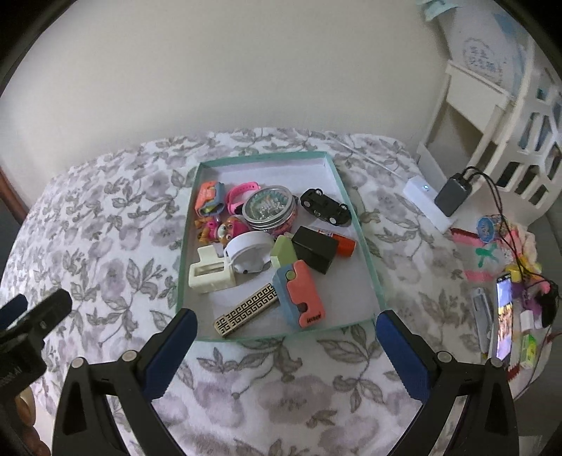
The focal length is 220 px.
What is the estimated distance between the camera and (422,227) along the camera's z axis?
1.041 ft

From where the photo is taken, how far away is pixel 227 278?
23.3cm

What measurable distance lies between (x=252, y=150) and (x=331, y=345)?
38.1 centimetres

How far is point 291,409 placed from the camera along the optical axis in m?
0.184

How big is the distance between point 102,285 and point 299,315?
30.6 centimetres

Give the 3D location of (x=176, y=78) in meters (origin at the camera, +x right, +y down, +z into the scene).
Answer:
(-0.257, -0.399, 0.347)

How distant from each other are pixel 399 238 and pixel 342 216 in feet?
0.340

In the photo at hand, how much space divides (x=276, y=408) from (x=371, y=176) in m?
0.403

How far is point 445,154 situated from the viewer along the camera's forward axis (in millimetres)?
494

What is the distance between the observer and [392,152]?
0.432 m

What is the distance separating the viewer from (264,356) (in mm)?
217

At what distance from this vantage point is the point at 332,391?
7.69 inches

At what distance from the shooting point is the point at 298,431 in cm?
16.9

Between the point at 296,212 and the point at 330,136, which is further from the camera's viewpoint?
the point at 330,136

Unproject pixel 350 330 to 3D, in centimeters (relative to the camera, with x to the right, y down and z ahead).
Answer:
(7.6, 9.8, 23.4)

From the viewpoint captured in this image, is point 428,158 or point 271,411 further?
point 428,158

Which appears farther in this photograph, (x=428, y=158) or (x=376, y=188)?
(x=428, y=158)
